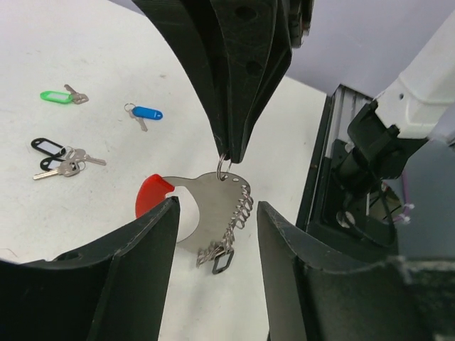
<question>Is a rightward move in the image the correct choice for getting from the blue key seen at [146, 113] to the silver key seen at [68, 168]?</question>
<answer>no</answer>
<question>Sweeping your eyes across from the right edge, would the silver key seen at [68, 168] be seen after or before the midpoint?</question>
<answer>after</answer>
